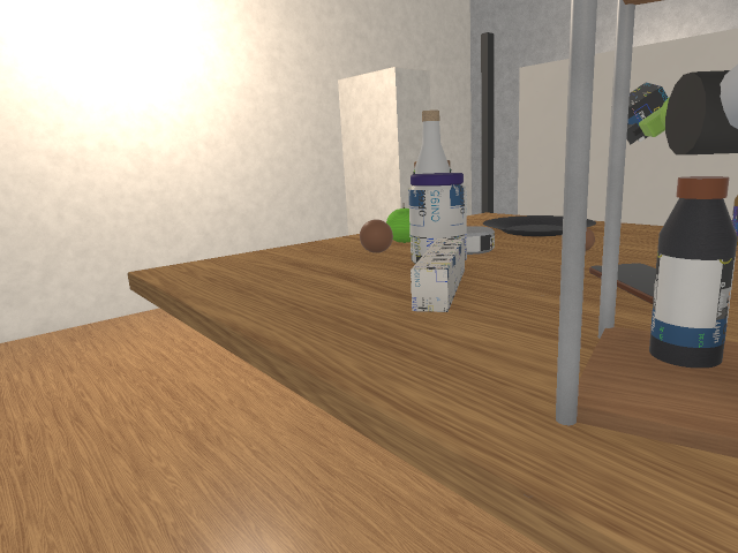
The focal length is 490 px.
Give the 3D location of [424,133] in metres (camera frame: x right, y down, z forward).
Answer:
(0.097, -0.243, 0.827)

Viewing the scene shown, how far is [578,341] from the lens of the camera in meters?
0.274

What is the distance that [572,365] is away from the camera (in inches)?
10.89

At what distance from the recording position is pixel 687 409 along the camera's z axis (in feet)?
0.891

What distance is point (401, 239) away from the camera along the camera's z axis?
90.0 centimetres

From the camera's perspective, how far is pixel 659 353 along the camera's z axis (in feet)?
1.105

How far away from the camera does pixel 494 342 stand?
0.419m

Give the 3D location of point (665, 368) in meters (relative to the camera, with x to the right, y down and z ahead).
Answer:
(0.206, 0.063, 0.324)

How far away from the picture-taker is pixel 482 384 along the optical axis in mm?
346

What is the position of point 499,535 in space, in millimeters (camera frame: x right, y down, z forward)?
(289, 566, 1057)

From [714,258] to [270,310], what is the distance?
420mm

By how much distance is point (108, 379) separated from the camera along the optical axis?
80.18 inches

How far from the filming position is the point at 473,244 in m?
0.780
